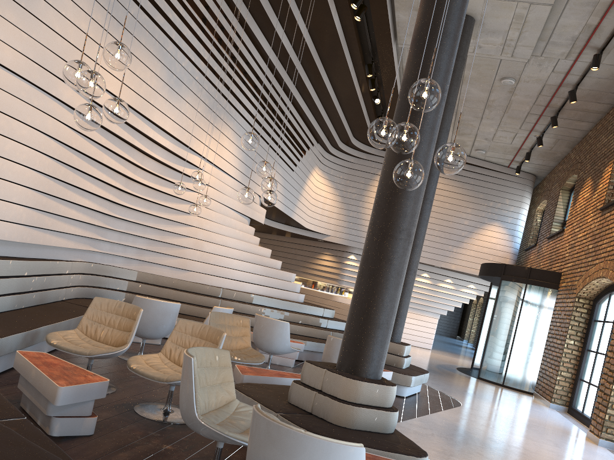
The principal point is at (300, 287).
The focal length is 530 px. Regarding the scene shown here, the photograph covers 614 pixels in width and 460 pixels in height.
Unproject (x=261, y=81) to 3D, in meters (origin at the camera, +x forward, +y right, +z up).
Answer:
(10.11, -0.76, 3.93)

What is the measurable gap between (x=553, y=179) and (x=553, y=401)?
24.4 ft

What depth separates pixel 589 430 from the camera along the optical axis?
25.9 feet

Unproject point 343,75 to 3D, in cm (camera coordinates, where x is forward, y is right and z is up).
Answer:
(1118, 91, 449)

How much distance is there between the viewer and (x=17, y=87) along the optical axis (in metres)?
4.59

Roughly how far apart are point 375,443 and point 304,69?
9.12m

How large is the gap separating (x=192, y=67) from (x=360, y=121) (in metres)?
7.39

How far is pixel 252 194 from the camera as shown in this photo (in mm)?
4978

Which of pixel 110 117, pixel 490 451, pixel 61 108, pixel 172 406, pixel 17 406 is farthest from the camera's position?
pixel 490 451

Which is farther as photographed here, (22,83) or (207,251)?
(207,251)

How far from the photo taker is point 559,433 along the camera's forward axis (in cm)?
770

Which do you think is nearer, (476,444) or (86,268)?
(476,444)

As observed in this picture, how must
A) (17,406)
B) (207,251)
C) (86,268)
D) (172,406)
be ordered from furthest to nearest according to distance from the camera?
(207,251), (86,268), (172,406), (17,406)

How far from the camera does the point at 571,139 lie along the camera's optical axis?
1284 centimetres

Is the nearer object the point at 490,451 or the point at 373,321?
the point at 373,321

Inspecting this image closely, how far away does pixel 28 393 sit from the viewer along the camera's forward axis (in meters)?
3.65

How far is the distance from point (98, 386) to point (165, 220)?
16.6 feet

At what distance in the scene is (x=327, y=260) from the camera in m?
17.6

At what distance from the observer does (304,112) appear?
41.2 feet

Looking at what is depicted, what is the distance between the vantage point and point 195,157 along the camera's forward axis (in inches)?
319

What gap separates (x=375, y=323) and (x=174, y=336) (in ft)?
5.90

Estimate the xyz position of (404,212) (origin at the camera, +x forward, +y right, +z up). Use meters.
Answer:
(4.08, 0.80, 0.57)

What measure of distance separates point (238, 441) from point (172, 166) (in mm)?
5582
